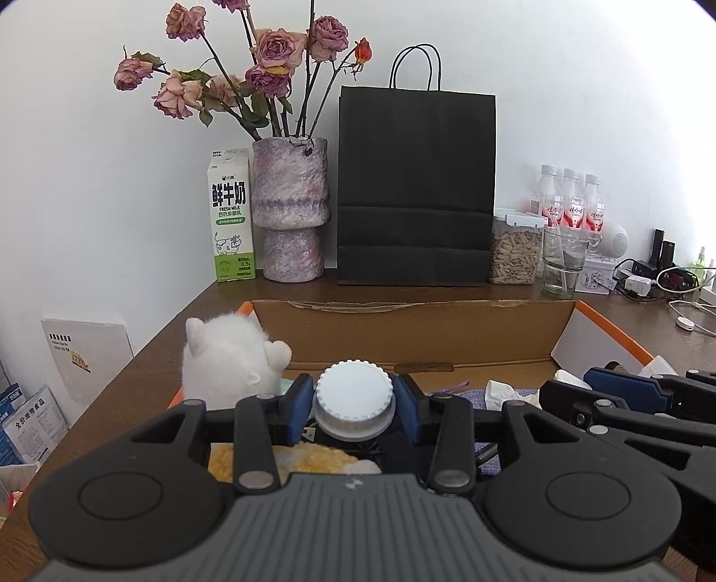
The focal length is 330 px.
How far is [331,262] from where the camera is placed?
62.2 cm

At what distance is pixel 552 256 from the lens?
0.502 meters

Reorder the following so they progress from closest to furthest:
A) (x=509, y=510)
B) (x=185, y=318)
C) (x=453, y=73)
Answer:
(x=509, y=510) < (x=185, y=318) < (x=453, y=73)

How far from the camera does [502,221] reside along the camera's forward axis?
514 millimetres

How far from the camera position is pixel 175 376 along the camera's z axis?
29.9 cm

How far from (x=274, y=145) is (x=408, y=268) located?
0.955ft

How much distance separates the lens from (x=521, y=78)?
506mm

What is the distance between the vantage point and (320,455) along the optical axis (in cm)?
11.6

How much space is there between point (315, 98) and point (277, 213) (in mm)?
233

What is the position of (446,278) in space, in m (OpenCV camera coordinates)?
(0.153, -0.035, 0.545)

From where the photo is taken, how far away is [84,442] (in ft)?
0.633

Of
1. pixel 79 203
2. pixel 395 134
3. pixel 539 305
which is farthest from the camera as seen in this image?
pixel 79 203

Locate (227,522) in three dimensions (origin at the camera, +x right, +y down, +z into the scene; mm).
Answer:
(-22, 38, 44)

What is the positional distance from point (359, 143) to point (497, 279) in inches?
13.02

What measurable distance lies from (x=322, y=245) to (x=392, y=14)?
1.605ft

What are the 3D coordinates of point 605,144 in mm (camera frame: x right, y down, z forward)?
(569, -352, 539)

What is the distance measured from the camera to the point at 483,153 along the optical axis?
466mm

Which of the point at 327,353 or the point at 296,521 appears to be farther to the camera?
the point at 327,353

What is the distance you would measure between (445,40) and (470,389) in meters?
0.624

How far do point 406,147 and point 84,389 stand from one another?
3.858 ft

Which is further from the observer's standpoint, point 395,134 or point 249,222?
point 249,222

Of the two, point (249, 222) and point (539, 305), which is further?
point (249, 222)

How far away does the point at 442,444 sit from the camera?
0.241ft
